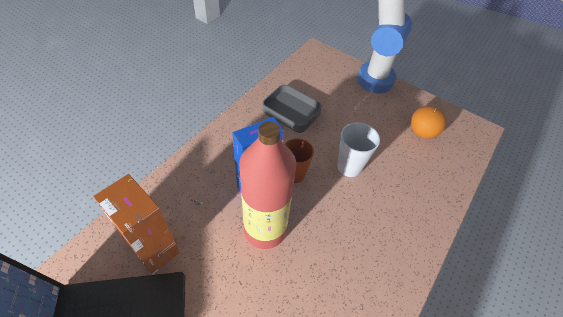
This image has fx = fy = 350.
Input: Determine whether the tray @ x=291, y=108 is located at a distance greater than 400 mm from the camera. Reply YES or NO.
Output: YES
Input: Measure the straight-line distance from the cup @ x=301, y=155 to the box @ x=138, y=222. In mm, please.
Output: They're about 384 mm apart.
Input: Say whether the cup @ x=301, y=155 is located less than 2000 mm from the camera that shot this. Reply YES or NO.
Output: YES
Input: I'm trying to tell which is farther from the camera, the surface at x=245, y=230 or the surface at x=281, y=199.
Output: The surface at x=245, y=230 is further away.
